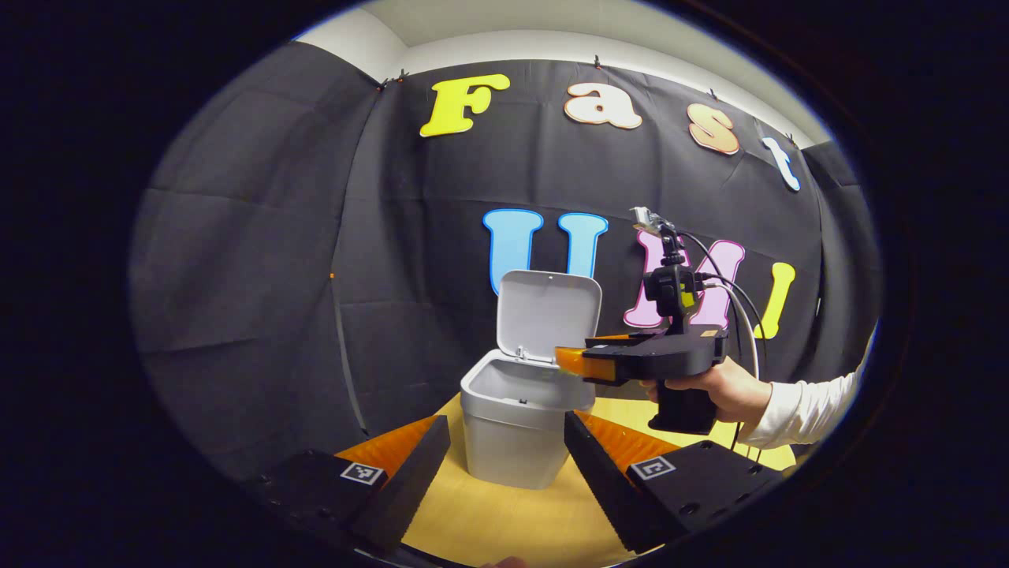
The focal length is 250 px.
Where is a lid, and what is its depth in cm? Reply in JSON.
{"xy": [548, 300], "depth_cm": 47.8}
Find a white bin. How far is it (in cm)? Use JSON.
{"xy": [520, 395], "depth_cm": 55.7}
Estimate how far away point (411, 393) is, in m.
0.872
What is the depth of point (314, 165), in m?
0.510
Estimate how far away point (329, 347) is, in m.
0.673
